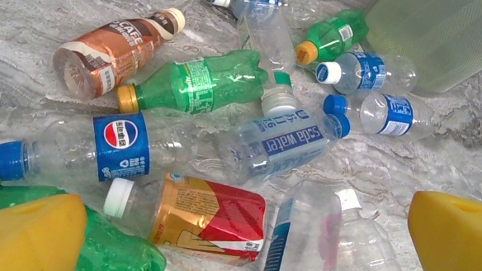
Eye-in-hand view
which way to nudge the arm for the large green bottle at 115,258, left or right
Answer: Left.
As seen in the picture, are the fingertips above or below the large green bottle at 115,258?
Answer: Above.
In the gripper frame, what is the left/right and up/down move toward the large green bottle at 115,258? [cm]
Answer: 8.8 cm left, 12.5 cm down.
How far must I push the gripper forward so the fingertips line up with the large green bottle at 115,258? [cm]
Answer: 7.8 cm.
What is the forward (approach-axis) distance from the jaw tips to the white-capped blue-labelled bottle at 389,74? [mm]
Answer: 361 mm.
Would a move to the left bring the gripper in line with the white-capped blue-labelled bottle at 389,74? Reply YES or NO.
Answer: NO.
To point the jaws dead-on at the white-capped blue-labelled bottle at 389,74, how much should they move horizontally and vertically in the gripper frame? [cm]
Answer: 20.9 cm right, 10.8 cm down.
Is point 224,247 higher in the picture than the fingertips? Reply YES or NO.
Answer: NO.
